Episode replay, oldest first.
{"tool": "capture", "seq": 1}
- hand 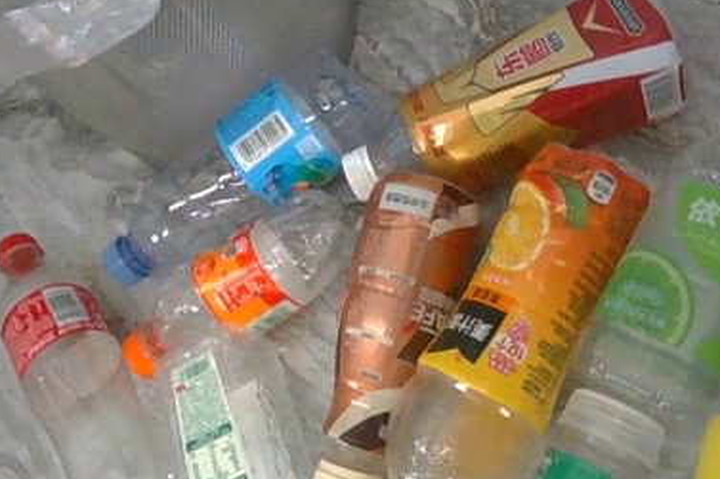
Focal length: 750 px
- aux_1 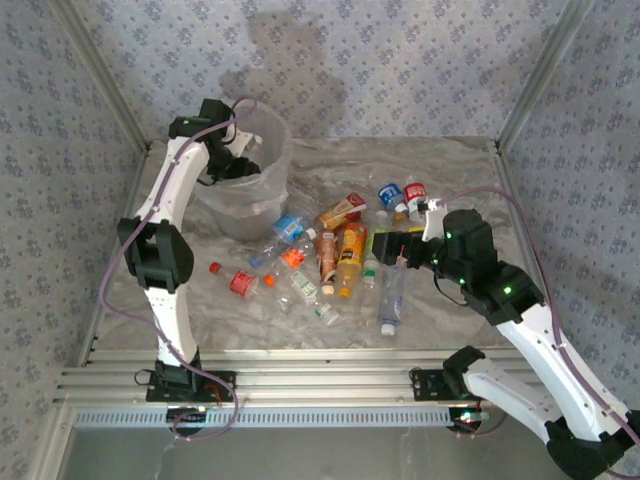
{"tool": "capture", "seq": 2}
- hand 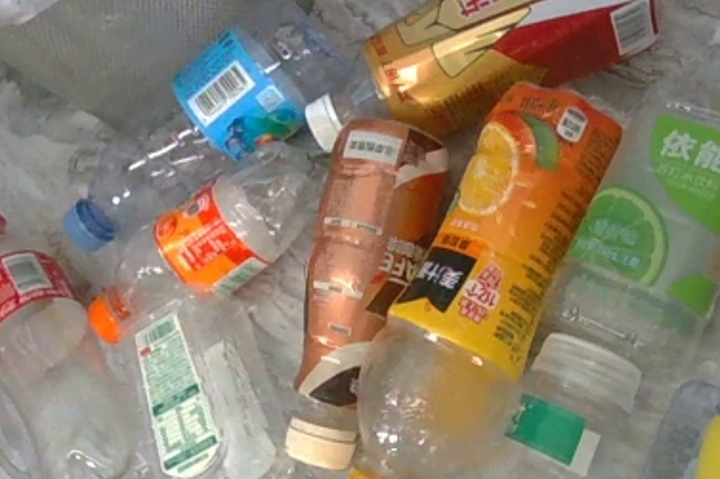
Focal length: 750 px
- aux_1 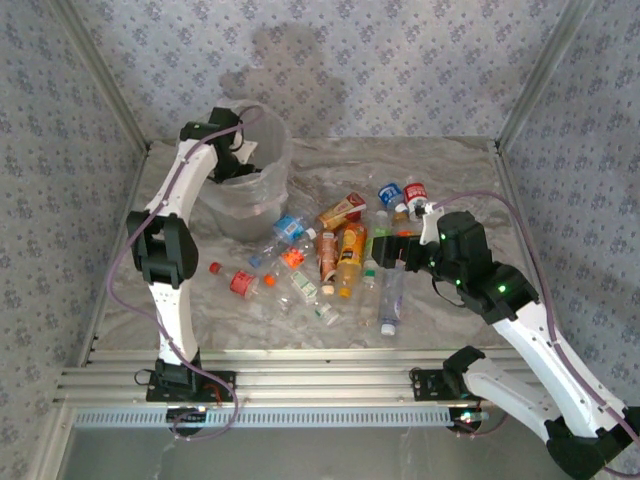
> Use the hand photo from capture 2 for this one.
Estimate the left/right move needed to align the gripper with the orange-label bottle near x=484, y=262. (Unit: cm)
right by 6.7 centimeters
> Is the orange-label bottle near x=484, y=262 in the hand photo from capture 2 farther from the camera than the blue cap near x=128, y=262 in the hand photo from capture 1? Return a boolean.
false
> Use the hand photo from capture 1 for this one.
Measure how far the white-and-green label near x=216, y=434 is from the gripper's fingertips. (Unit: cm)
28.6 centimeters
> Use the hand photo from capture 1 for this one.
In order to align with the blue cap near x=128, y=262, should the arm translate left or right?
left
